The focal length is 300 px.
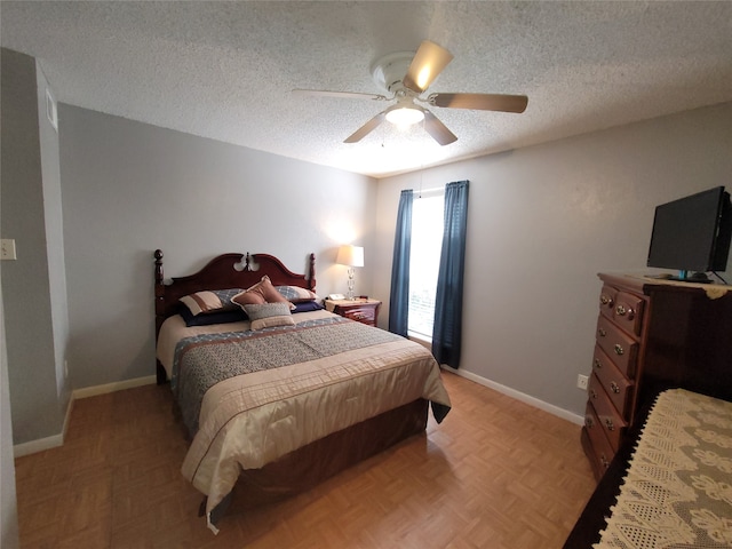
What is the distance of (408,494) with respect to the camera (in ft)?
5.81

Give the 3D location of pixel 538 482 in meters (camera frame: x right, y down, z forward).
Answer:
(1.09, 1.31, 1.89)

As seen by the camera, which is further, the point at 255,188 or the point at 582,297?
the point at 255,188

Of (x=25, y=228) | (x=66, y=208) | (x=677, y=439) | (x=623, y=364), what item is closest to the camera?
(x=677, y=439)

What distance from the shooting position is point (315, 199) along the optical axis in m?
3.87

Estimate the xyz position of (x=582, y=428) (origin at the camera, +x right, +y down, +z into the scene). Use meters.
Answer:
(1.69, 1.20, 2.33)

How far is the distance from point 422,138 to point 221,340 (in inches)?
98.1

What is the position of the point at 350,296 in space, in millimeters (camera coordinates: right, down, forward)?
(-225, 326, 4367)

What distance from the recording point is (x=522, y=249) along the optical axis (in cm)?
290

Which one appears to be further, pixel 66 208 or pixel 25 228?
pixel 66 208

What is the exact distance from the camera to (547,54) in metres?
1.56

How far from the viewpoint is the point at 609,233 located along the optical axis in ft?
7.79

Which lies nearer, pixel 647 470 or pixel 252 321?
pixel 647 470

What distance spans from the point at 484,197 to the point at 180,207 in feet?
10.2

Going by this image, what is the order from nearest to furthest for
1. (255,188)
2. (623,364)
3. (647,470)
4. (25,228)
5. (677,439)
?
(647,470) < (677,439) < (623,364) < (25,228) < (255,188)

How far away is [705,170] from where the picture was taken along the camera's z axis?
1.98 metres

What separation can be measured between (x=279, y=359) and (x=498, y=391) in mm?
2320

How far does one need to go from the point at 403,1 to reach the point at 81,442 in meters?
3.26

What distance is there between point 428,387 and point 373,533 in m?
0.97

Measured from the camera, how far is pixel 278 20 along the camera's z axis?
4.61ft

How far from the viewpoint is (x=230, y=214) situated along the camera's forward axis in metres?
3.25

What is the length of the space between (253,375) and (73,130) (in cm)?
256

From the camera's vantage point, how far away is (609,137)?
2365mm
